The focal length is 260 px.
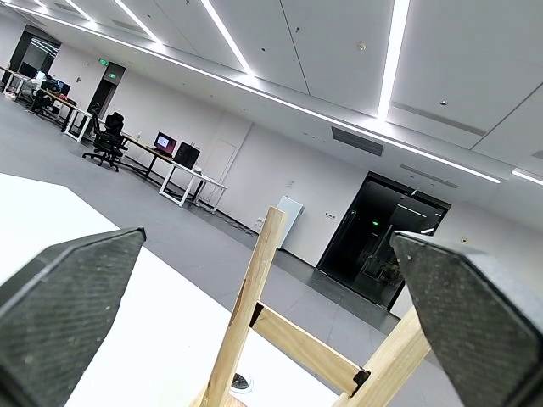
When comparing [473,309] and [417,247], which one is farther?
[417,247]

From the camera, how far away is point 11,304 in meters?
0.045

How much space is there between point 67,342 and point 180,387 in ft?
0.936

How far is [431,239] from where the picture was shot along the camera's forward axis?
7.8cm

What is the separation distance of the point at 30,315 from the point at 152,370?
0.299 metres

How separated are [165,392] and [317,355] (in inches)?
6.62

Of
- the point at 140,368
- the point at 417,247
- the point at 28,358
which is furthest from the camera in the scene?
the point at 140,368

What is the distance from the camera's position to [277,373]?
15.74 inches

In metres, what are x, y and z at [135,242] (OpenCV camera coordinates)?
(-0.046, 0.008, 0.087)

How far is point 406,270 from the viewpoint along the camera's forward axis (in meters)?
0.086

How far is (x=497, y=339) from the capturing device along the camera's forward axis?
5.2cm

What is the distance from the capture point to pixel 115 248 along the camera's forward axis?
7.6 cm

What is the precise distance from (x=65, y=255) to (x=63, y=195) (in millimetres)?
735

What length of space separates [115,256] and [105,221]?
636 millimetres

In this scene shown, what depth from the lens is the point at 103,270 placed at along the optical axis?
0.071 metres

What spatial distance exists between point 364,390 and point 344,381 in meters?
0.018

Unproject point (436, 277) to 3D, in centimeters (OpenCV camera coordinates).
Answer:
(4.5, 1.6, 7.1)

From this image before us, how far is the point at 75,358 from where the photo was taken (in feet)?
0.202

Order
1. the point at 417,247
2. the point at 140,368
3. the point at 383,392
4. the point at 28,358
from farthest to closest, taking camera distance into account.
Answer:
the point at 140,368 > the point at 383,392 > the point at 417,247 > the point at 28,358

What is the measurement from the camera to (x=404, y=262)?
0.287ft

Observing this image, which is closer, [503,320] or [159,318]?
[503,320]

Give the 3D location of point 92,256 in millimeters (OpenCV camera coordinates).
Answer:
(-46, 10, 66)

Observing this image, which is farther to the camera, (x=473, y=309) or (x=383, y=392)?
(x=383, y=392)
